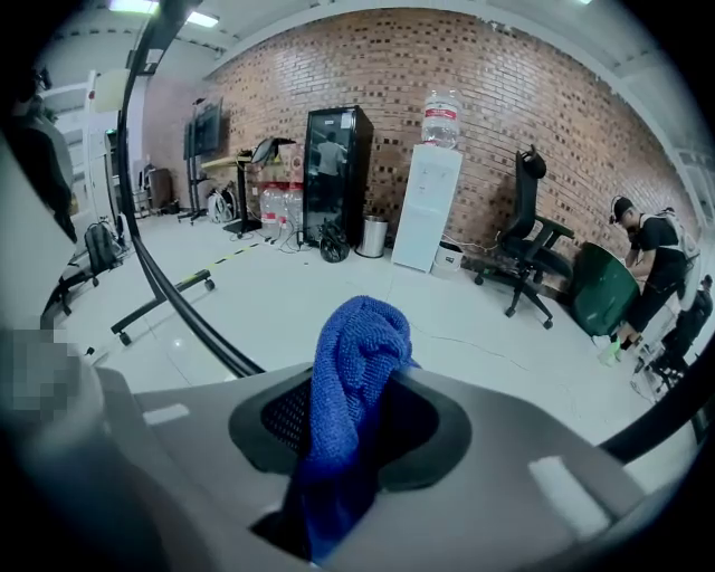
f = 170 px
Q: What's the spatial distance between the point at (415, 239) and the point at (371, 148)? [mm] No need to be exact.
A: 796 mm or so.
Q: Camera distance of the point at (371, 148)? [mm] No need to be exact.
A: It's about 1079 mm away.
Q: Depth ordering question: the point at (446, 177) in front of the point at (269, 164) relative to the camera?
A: Yes.
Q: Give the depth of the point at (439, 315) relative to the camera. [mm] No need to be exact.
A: I'd estimate 741 mm.
